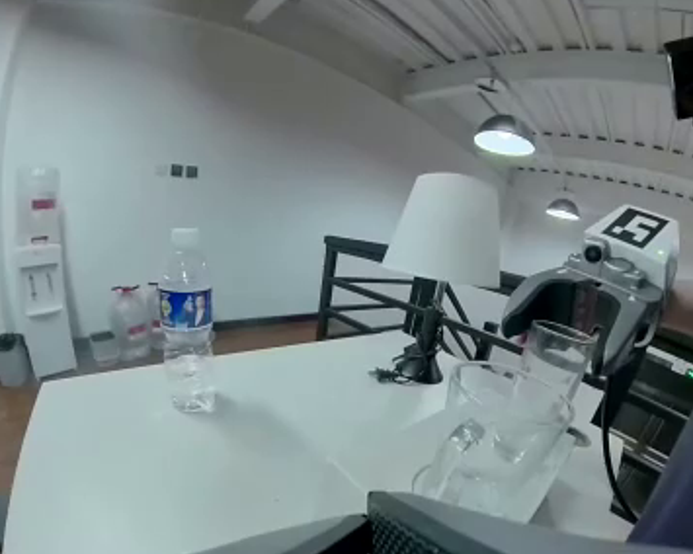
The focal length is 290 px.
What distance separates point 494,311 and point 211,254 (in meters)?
3.17

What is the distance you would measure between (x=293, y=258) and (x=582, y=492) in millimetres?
2607

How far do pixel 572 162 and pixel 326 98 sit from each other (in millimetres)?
3094

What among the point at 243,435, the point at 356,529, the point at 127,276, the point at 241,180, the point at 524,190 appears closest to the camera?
the point at 356,529

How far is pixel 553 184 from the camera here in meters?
3.89

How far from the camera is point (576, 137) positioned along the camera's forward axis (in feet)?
9.85

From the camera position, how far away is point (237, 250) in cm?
239.6

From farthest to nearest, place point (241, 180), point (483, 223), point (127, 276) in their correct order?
point (241, 180) → point (127, 276) → point (483, 223)

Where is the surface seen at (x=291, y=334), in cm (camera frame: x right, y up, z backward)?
(-50.1, -51.1, -262.8)

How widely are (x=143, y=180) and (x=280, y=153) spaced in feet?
3.51

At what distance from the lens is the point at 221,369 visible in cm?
45.7

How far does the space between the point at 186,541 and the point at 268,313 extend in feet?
8.34

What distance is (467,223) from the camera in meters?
0.45

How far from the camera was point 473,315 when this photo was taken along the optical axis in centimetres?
359.0

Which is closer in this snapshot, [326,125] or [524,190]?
[326,125]

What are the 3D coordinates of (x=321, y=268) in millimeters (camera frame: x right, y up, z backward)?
(-242, 88, -2875)

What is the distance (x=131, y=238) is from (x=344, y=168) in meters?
1.88

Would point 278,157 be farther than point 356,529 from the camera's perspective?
Yes

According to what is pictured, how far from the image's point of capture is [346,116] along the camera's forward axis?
2726mm

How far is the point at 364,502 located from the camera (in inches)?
6.11

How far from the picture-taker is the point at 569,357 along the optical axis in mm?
182

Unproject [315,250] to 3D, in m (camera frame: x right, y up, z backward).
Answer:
(-0.289, 0.249, -2.801)

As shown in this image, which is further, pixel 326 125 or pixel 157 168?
pixel 326 125
